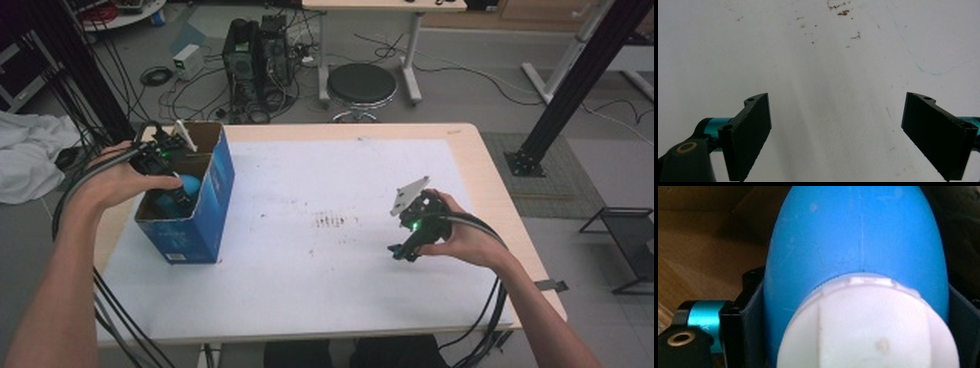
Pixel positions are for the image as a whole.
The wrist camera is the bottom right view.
how far away is point (838, 367) from the camera in this shot
=> ~5.4 cm
What's the distance between point (660, 349) and point (739, 210)?
=> ~18.7 cm
How much is the distance from point (663, 358) to point (725, 322)?
=> ~1.7 cm
How far does point (663, 358) lie from the point of view of this shot?
=> ~6.4 cm
Which is closer to the camera if you compare point (733, 317) and point (739, 210)?
=> point (733, 317)
What distance separates point (725, 322) from the camera?
=> ~7.5 cm
Point (660, 349) — depth?
=> ~6.6 cm
